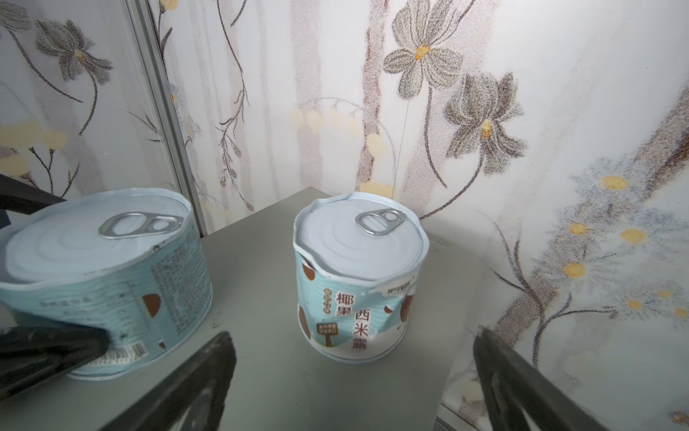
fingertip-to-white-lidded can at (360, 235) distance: 5.4 centimeters
